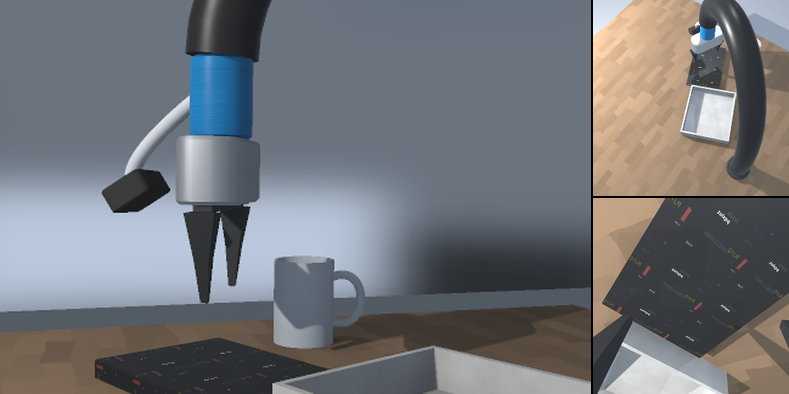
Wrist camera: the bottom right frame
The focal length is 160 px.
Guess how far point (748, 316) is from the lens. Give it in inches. 7 in
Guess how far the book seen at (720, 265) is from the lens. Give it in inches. 6 in
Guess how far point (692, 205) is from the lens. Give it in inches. 5 in
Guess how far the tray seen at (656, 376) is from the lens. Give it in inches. 12 in
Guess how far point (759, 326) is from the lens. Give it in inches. 9 in
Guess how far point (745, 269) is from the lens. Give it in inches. 6 in
